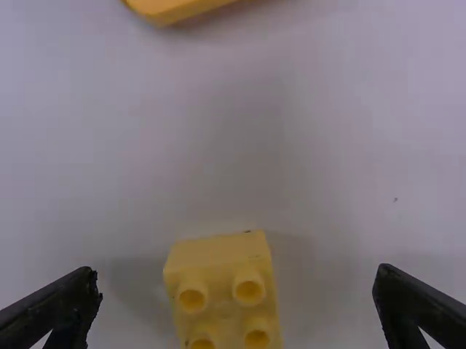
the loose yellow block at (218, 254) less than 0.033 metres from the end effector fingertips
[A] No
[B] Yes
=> [B]
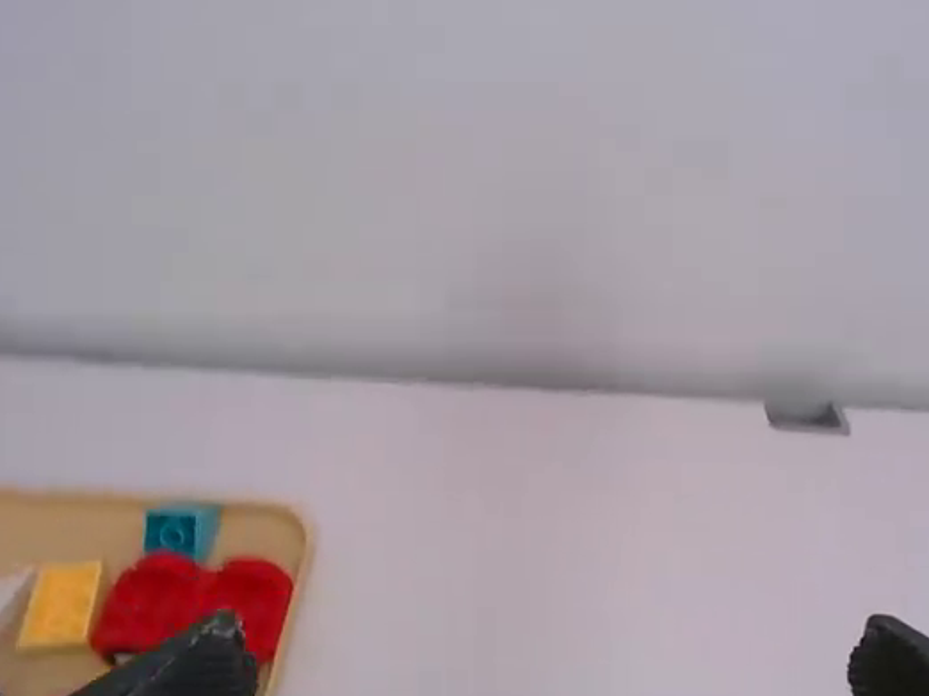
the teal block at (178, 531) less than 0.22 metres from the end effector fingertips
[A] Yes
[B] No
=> [B]
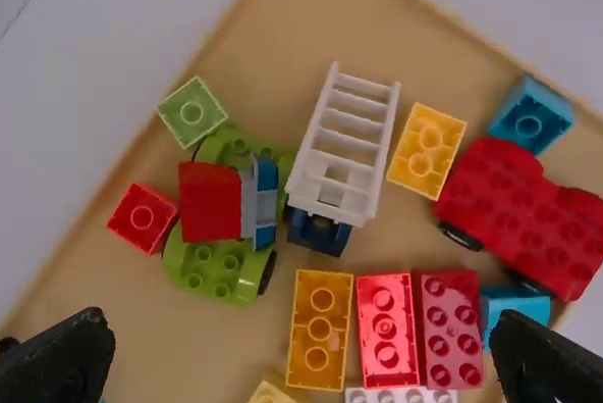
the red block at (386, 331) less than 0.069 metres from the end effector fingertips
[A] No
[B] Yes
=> [A]
